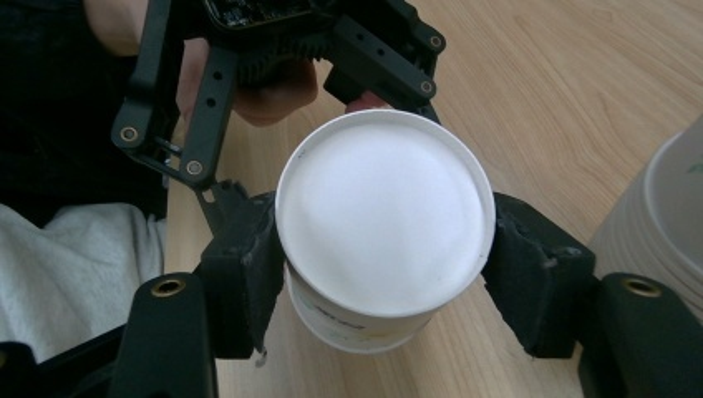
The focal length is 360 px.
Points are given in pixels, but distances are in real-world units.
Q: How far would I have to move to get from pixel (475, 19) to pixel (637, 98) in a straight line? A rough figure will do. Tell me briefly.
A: Roughly 16 centimeters.
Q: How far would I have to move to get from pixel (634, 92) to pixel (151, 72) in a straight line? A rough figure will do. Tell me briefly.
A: Roughly 31 centimeters.
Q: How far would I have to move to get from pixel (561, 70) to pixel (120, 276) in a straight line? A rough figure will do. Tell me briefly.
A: Roughly 37 centimeters.
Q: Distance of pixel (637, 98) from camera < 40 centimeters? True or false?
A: True
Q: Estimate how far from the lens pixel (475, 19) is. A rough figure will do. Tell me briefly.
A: About 34 centimeters from the camera.
